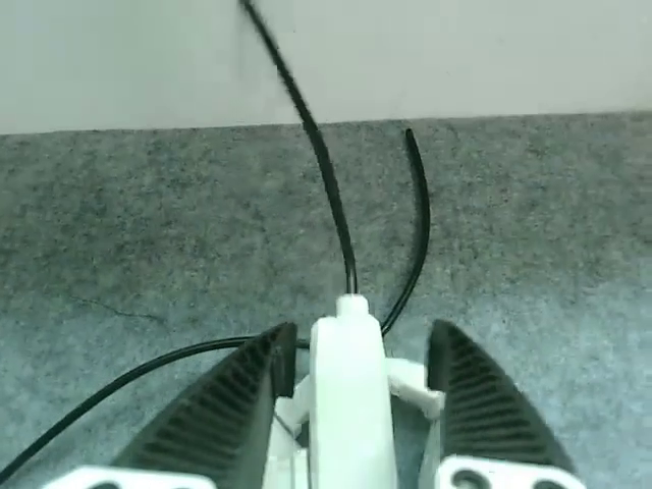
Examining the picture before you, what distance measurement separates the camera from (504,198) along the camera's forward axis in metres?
0.23

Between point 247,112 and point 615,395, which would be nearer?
point 615,395

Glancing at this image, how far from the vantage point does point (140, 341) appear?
19.4 centimetres

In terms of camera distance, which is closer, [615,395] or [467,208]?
[615,395]

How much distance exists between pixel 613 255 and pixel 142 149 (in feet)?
0.79

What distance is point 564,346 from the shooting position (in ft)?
0.62

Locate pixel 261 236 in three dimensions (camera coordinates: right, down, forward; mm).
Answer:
(-37, -4, 219)

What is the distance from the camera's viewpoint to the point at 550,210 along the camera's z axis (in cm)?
22.2

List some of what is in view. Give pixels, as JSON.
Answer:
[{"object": "white plug", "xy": [351, 409]}]

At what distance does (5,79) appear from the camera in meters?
0.21

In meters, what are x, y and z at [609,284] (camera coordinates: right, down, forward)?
(0.118, 0.017, 0.201)

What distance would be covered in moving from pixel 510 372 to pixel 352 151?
0.13m

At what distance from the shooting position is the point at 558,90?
0.782 ft

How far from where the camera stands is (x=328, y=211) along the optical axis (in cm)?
22.6

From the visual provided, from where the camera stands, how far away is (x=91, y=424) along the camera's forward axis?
177 mm

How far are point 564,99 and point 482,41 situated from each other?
6.5cm

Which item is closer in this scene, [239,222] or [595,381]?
[595,381]

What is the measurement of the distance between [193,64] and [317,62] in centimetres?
5.6
